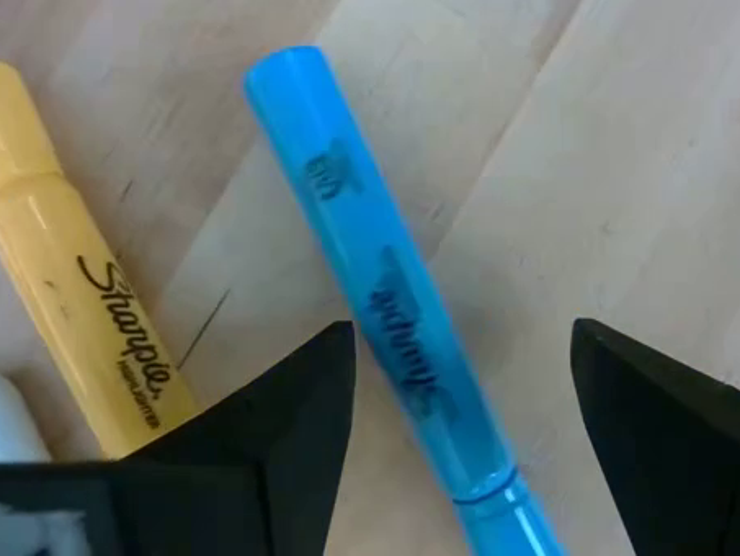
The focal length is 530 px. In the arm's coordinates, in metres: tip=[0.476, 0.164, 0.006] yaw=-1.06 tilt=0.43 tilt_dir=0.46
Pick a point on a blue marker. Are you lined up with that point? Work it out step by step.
Blue marker: pixel (379, 314)
Going straight down, the gripper lands at: (470, 347)
Offset right in the picture: about -0.019 m
Offset up in the picture: about 0.009 m
Picture right, in the arm's axes = (cos(yaw), sin(yaw)) = (cos(-1.06), sin(-1.06)) = (0.489, -0.872)
Picture up, in the arm's axes = (-sin(yaw), cos(yaw)) = (0.872, 0.489)
Move = offset right * picture right + offset up * picture up = -0.019 * (0.489, -0.872) + 0.009 * (0.872, 0.489) = (-0.001, 0.021) m
Target = tip + move = (0.476, 0.164) + (-0.001, 0.021) = (0.475, 0.185) m
Distance to move = sqrt((-0.001)^2 + 0.021^2) = 0.021 m
Lined up (within 0.02 m)? 0.021 >= 0.02, so no
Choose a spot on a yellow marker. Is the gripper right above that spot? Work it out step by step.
Yellow marker: pixel (64, 288)
Going straight down, the gripper lands at: (470, 347)
Offset right in the picture: about -0.076 m
Offset up in the picture: about 0.013 m
Picture right, in the arm's axes = (cos(yaw), sin(yaw)) = (cos(-1.06), sin(-1.06)) = (0.489, -0.872)
Picture up, in the arm's axes = (-sin(yaw), cos(yaw)) = (0.872, 0.489)
Move = offset right * picture right + offset up * picture up = -0.076 * (0.489, -0.872) + 0.013 * (0.872, 0.489) = (-0.026, 0.073) m
Target = tip + move = (0.476, 0.164) + (-0.026, 0.073) = (0.450, 0.237) m
Distance to move = sqrt((-0.026)^2 + 0.073^2) = 0.077 m
Lined up (within 0.02 m)? 0.077 >= 0.02, so no
